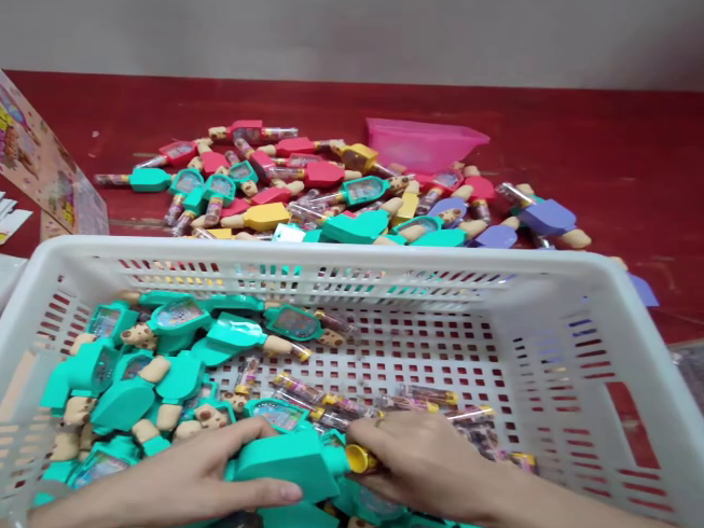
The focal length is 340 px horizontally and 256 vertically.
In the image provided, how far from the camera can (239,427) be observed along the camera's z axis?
8.51 inches

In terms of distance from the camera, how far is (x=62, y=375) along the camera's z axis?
0.28 metres

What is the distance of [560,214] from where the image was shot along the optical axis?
680 millimetres

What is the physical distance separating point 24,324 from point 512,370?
0.60m

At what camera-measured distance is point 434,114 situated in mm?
887

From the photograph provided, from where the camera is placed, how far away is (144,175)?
59.7 centimetres

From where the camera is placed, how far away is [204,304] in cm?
40.6

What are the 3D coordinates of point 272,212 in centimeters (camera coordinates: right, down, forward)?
(-13.2, -11.2, 57.1)

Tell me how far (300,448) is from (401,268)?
26.8cm

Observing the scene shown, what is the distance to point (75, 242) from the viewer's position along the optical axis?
0.32m

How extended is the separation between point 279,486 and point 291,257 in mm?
274

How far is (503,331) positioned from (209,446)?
1.511ft

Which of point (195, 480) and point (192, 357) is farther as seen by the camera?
point (192, 357)

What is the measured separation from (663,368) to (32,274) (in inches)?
23.06

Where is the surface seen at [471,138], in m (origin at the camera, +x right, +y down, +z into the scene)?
(0.187, -0.277, 0.719)

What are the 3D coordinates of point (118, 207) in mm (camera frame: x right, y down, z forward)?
(-431, -147, 574)

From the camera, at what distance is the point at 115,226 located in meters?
0.54

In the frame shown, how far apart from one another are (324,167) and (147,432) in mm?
640

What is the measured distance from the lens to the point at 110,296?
402 mm
